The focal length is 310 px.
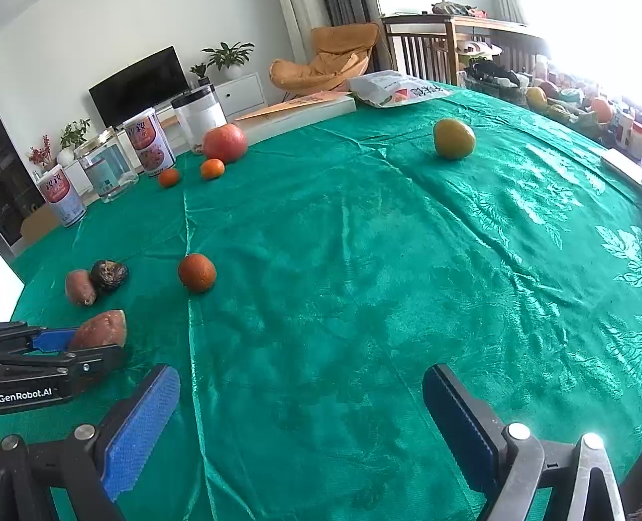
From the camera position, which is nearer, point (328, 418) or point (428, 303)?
point (328, 418)

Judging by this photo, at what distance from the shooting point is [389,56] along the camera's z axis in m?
1.978

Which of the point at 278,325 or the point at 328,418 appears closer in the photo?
the point at 328,418

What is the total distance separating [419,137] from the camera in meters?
0.374

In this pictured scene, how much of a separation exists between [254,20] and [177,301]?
118.80 inches

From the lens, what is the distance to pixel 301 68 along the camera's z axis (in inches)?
75.67

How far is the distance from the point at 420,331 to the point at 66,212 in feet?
2.027

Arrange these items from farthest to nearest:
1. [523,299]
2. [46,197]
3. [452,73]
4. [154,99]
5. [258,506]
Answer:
[154,99] > [452,73] > [46,197] > [523,299] > [258,506]

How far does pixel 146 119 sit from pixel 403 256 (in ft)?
1.566

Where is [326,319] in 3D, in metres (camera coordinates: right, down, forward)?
(0.004, 0.038, 0.194)

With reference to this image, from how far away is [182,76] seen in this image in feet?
7.251

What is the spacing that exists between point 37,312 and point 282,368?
14.53 inches

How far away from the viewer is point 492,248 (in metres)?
0.211

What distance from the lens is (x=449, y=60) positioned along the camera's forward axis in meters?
1.504

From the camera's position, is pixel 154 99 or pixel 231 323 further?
pixel 154 99

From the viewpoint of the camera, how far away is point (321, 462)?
5.05 inches

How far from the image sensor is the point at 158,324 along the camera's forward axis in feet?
0.716

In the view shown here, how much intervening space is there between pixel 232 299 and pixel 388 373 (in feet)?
0.417

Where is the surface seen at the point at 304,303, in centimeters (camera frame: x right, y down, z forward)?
(-1.1, 2.9, 20.8)

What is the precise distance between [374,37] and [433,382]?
7.917ft

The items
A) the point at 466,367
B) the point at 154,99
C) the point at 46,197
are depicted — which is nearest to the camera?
the point at 466,367

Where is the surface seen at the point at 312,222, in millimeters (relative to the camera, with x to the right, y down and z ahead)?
(-7, -34, 274)

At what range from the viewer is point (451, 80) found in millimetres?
1593
